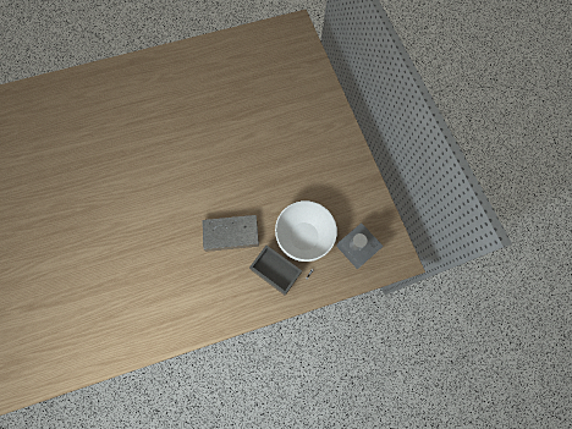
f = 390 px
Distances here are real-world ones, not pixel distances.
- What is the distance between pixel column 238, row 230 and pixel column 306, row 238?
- 7 inches.
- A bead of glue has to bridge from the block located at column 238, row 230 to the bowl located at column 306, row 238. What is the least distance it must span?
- 2 inches.
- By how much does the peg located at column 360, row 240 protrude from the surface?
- 2 inches.
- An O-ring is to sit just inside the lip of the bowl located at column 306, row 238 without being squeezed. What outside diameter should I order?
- 6 inches.
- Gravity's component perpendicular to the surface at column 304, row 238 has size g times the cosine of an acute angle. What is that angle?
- 0°.
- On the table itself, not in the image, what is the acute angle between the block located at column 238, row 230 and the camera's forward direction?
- 80°.
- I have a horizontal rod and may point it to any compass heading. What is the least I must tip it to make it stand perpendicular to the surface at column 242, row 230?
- 88°.
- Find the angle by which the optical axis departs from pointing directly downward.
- 17°.
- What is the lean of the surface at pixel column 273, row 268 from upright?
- 90°.
